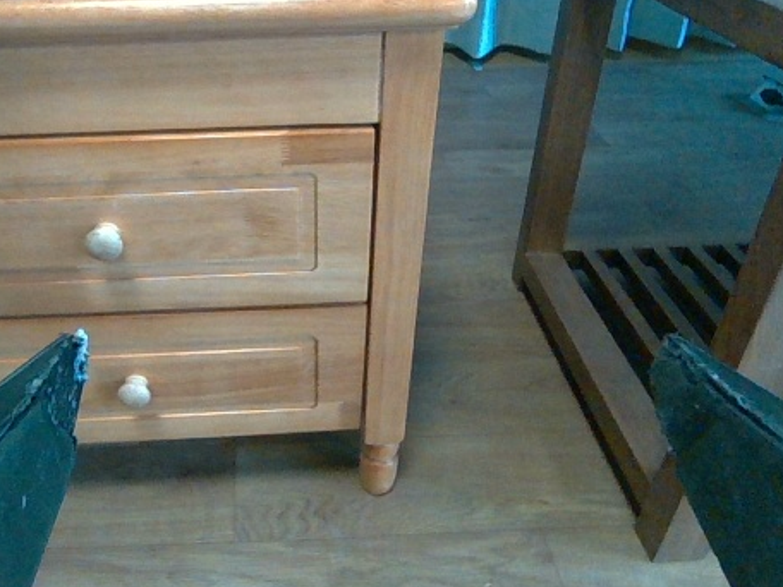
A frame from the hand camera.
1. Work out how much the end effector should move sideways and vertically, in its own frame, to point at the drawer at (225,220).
left 0.060 m, down 0.180 m
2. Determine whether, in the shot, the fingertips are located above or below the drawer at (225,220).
below
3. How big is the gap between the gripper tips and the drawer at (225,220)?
0.377 m
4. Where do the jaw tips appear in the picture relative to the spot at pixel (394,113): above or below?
below
